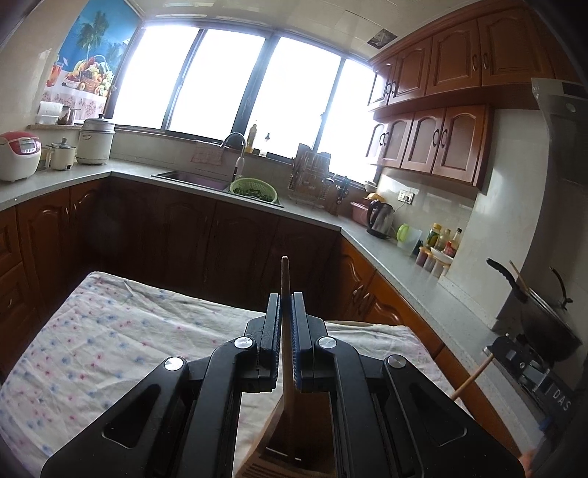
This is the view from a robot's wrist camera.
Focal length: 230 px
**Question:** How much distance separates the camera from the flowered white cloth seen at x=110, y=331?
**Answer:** Approximately 25.6 cm.

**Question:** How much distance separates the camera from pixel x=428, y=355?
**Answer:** Approximately 42.0 cm.

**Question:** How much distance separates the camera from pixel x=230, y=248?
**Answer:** Approximately 126.6 cm.

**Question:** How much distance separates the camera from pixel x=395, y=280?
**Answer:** Approximately 72.5 cm.

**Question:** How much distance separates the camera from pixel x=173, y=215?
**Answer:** Approximately 115.3 cm.

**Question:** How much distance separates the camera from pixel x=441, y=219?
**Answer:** Approximately 112.3 cm.

